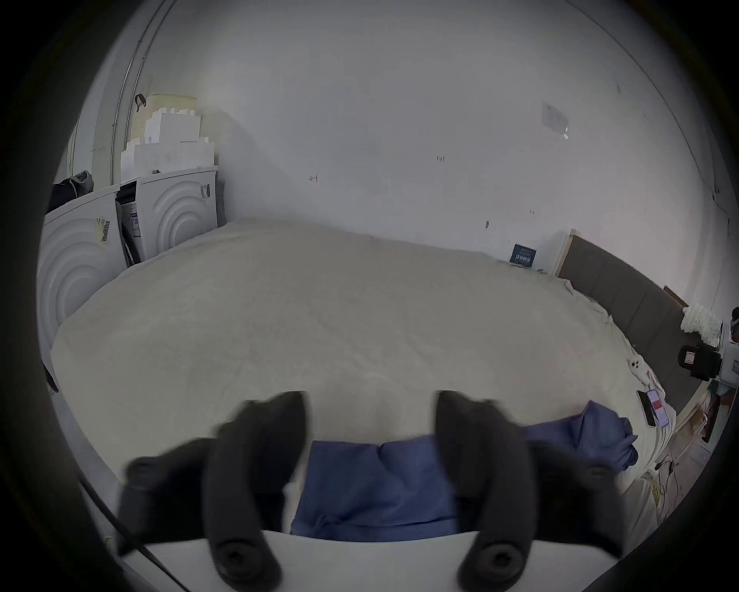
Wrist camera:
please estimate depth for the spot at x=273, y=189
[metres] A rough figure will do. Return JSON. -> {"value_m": 1.09}
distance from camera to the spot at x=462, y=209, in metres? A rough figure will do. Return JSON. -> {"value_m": 1.05}
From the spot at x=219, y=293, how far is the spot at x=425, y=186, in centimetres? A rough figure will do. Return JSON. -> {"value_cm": 104}
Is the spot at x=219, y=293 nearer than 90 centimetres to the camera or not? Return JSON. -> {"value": true}
